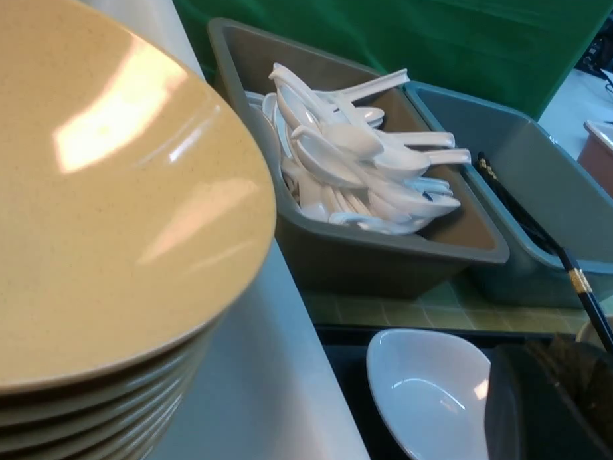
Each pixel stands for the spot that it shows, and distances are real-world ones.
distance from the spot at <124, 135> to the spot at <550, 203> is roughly 25.1 inches
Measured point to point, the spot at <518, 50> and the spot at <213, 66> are 16.1 inches apart.
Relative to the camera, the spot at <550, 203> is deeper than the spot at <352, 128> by 11.0 inches.
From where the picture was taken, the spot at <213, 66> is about 23.9 inches away.
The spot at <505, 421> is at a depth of 4.0 inches.
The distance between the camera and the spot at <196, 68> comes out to 15.0 inches.
